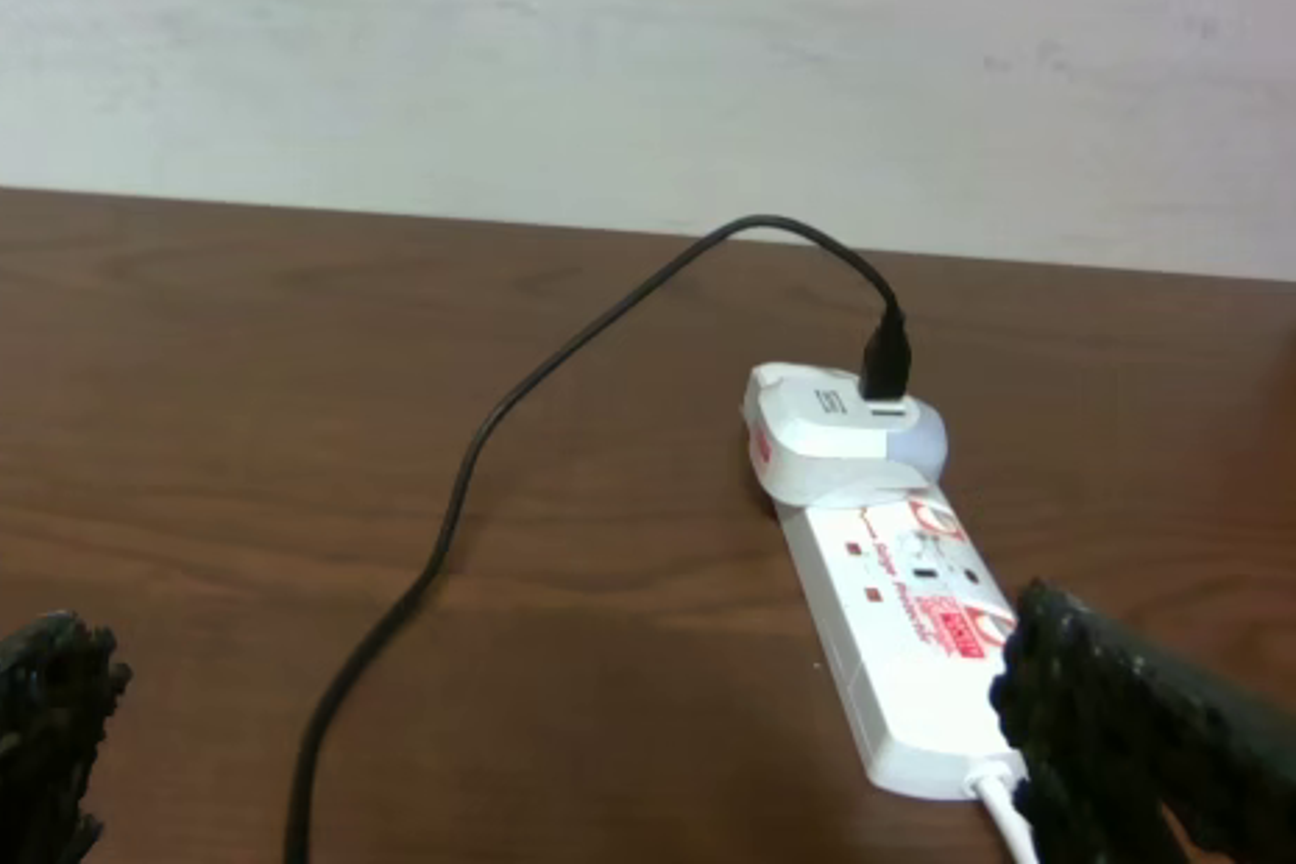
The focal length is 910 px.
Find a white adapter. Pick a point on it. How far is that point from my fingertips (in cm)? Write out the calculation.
Where the fingertips would meet: at (527, 690), depth ~ 9.5 cm
White adapter: at (912, 611), depth ~ 29.0 cm
Forward = object depth - fingertip depth = 29.0 - 9.5 = 19.5 cm
Right of the fingertips ~ 12.4 cm
Down from the fingertips ~ 4.7 cm
Distance = sqrt(forward**2 + right**2 + down**2) = sqrt(19.5**2 + 12.4**2 + 4.7**2) = 23.6 cm
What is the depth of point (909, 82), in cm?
56.9
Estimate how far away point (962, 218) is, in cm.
61.5
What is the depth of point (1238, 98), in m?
0.571
